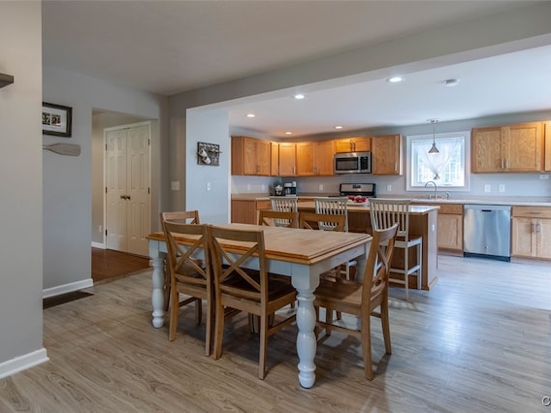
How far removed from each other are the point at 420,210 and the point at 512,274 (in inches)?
74.2

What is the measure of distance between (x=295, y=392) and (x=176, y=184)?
326cm

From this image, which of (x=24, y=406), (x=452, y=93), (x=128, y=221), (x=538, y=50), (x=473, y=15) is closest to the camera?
(x=24, y=406)

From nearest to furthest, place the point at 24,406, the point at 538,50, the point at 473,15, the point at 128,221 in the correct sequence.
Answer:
the point at 24,406 < the point at 473,15 < the point at 538,50 < the point at 128,221

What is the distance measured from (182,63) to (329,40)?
1.45 meters

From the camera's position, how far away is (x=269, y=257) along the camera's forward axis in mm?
1883

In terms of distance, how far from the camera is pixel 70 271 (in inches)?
139

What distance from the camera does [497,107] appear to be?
4924 millimetres

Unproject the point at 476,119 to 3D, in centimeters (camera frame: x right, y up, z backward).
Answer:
(340, 147, -569)

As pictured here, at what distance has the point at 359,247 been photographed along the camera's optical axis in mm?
2265

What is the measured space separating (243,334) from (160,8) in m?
2.39

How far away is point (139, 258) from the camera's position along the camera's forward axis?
16.3 feet

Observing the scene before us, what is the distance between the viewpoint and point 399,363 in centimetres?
209

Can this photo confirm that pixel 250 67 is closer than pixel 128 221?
Yes

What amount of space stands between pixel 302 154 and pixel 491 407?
6054 mm

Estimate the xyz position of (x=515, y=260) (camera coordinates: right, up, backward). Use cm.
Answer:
(359, -80, -503)

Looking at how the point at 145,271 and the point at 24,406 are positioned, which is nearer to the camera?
the point at 24,406

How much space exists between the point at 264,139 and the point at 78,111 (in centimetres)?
435

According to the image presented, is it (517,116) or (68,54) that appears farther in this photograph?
(517,116)

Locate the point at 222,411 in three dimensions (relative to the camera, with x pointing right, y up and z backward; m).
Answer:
(-0.26, -1.01, -1.63)

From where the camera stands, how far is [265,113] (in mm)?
5311

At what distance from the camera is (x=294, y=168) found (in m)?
7.40

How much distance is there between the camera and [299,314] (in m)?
1.84
